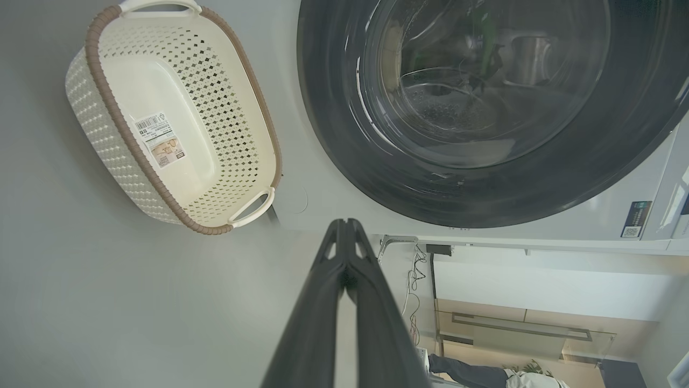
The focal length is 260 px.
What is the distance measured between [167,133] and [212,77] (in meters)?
0.124

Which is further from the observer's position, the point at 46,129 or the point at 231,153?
the point at 231,153

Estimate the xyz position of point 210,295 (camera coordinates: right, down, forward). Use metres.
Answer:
(-0.260, 0.213, 0.519)

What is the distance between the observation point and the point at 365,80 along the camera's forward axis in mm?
407

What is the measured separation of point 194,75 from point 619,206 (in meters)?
0.672

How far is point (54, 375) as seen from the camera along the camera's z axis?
0.296 meters

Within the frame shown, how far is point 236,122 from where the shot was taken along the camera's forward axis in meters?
0.459

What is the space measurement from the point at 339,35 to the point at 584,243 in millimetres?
487

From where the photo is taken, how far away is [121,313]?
37.4 centimetres

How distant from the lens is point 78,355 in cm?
32.1

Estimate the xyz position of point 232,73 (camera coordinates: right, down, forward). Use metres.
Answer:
(-0.172, -0.180, 0.409)

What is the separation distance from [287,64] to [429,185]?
29.9 cm

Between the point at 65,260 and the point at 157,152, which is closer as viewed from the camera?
the point at 65,260

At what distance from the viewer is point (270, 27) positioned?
402 mm

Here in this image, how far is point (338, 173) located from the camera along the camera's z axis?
1.601 ft

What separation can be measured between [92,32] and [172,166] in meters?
0.253

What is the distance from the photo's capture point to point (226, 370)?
21.29 inches

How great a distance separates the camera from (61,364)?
30.4cm

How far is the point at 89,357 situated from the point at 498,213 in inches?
23.96

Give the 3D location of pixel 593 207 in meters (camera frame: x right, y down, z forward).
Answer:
(0.368, 0.028, 0.370)
